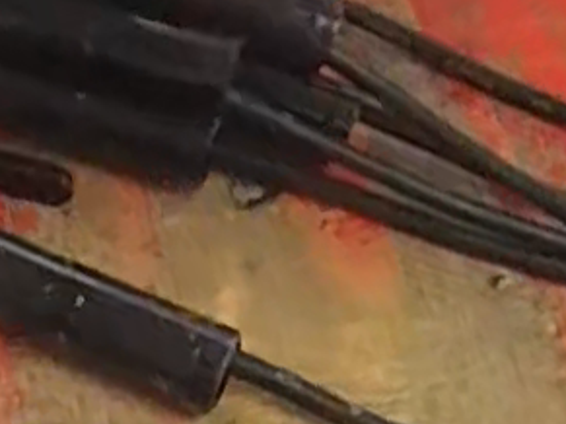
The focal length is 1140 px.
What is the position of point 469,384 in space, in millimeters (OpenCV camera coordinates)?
(63, 58, 396)

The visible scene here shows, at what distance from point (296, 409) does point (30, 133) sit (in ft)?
0.469

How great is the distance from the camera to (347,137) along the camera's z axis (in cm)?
42.2

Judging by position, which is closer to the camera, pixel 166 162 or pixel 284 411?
pixel 284 411

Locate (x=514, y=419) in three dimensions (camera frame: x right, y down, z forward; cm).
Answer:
(7.6, 6.8, 39.1)

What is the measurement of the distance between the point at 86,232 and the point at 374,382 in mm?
113

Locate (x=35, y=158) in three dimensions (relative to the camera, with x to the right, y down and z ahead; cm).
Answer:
(-8.7, -1.9, 39.7)

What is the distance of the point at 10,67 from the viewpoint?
1.332 ft

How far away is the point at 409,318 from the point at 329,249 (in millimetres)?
38

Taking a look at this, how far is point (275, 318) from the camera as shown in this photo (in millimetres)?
396

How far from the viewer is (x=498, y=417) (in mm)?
390

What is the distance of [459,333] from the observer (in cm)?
40.7

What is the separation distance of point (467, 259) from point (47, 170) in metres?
0.155

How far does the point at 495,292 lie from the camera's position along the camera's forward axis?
418mm

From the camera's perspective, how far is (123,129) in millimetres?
416

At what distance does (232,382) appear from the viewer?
1.223 ft

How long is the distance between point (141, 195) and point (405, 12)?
6.11 inches

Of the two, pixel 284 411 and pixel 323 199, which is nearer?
pixel 284 411

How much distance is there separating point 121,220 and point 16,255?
5.7 centimetres

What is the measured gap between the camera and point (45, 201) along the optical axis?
404 millimetres
